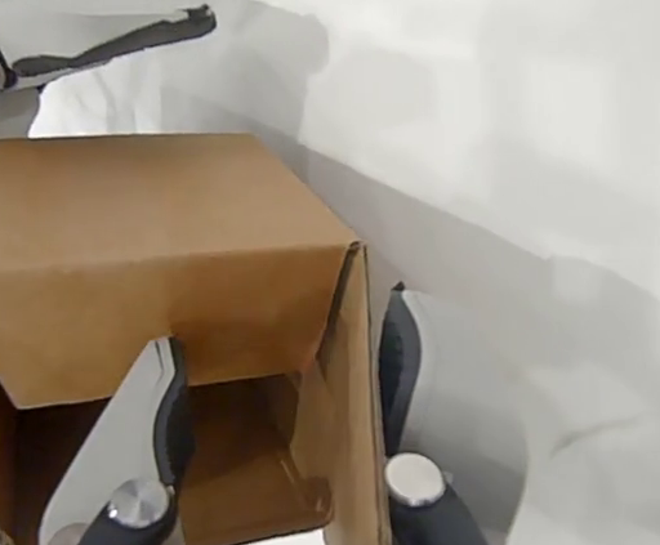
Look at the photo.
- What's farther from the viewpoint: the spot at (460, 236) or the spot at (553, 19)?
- the spot at (460, 236)
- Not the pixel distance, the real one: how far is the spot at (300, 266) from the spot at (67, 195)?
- 5.7 centimetres
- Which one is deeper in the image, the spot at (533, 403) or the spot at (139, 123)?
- the spot at (139, 123)
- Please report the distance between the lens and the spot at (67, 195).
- 13.9 centimetres
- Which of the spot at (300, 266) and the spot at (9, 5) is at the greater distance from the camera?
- the spot at (9, 5)
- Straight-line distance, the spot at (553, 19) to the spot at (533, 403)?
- 8.3 centimetres
